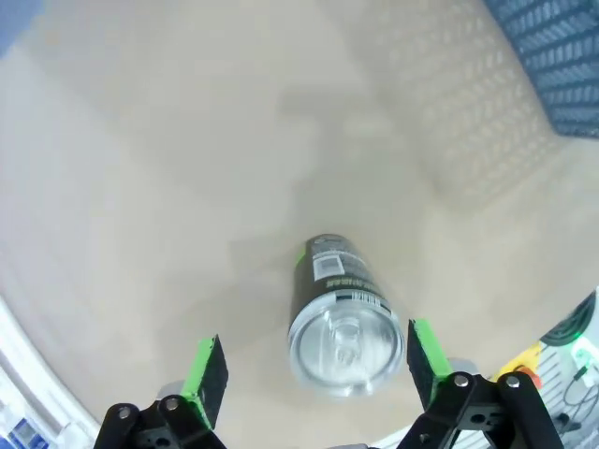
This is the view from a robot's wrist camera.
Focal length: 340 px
Q1. Which is the more distant of the can seen at 342,313 and the point at 415,81?
A1. the point at 415,81

Q2. I need to know: is the point at 379,166 over 50 cm from the camera? Yes or no?
A2. no

Q3. I want the one farther from the camera, the point at 70,325 or the point at 328,64.
A3. the point at 70,325

